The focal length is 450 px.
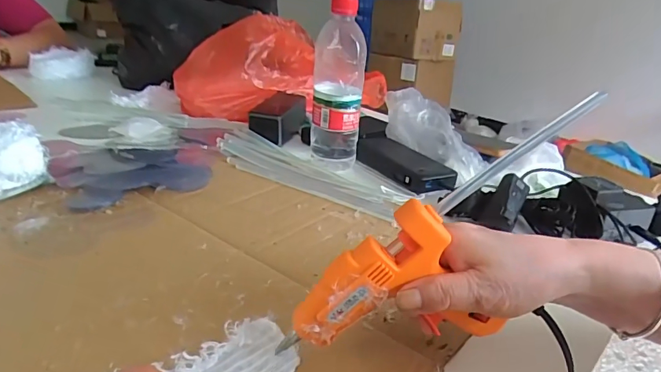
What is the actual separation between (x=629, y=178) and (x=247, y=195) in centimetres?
255.1

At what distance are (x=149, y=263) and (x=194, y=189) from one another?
14.5 cm

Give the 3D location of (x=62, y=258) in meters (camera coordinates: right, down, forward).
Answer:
(-0.227, 0.062, 0.403)

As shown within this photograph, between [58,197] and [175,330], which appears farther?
[58,197]

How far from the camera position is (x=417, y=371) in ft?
0.988

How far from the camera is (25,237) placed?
426 millimetres

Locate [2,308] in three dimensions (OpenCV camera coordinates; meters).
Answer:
(-0.237, 0.089, 0.345)

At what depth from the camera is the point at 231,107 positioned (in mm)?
793

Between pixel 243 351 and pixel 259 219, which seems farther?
pixel 259 219

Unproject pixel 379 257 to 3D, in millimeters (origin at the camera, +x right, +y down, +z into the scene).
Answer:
(30, 43, 269)

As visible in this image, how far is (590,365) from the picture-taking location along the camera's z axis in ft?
1.071

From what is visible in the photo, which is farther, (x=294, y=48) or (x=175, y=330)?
(x=294, y=48)

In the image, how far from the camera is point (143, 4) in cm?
92.1

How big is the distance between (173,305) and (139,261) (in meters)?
0.075

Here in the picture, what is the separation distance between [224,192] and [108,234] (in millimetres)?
137

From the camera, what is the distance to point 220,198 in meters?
0.529

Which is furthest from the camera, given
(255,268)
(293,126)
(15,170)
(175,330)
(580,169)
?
(580,169)

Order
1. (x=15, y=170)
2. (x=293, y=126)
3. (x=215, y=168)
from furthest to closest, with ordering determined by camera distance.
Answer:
(x=293, y=126), (x=215, y=168), (x=15, y=170)

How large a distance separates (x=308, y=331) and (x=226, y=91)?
59.0 cm

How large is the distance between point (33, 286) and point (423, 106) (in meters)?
0.496

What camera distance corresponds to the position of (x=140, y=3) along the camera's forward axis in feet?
3.019

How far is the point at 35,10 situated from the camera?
123.6 centimetres

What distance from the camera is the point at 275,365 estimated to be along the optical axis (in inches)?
11.48
